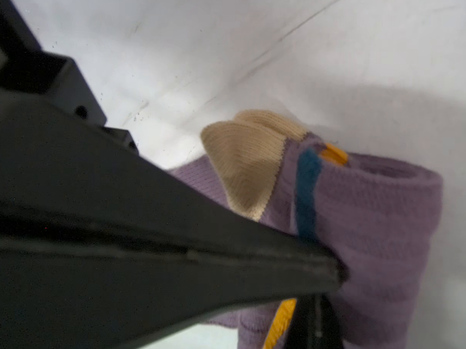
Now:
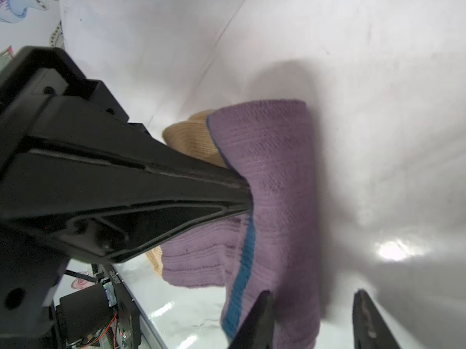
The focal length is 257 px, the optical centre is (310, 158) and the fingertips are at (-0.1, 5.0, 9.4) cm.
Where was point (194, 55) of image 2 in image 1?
[237, 41]
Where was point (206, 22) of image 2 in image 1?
[268, 3]
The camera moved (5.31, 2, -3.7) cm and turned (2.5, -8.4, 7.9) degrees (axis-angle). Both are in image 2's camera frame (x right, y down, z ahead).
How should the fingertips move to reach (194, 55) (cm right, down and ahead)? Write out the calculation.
In image 1: (237, 41)
Lens distortion: small
Corrected for the turn = (237, 41) rotated by (-2.5, 8.4, -7.9) degrees = (263, 66)
Parallax in x = 263 - 194 = 69 px
Pixels from centre = 263 - 310 = -47 px
Depth = (focal length * move right - pixels from centre * move ahead) / parallax = (257 * 5.31 - (-47) * (-3.7)) / 69 = (1364.67 - 173.9) / 69 = 1190.77 / 69 = 17.3 cm
Right of the camera: about -7.8 cm
Down from the camera: about -6.5 cm
Offset = (right, down, depth) - fingertips = (-7.8, -6.5, 17.3) - (-0.1, 5.0, 9.4) = (-7.7, -11.5, 7.9) cm
Between the fingers? no
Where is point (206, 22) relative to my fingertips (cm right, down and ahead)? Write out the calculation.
In image 1: (268, 3)
Lens distortion: small
Corrected for the turn = (268, 3) rotated by (-2.5, 8.4, -7.9) degrees = (287, 25)
Parallax in x = 287 - 206 = 81 px
Pixels from centre = 287 - 310 = -23 px
Depth = (focal length * move right - pixels from centre * move ahead) / parallax = (257 * 5.31 - (-23) * (-3.7)) / 81 = (1364.67 - 85.1) / 81 = 1279.57 / 81 = 15.8 cm
Right of the camera: about -6.4 cm
Down from the camera: about -7.8 cm
Offset = (right, down, depth) - fingertips = (-6.4, -7.8, 15.8) - (-0.1, 5.0, 9.4) = (-6.3, -12.8, 6.4) cm
Between the fingers? no
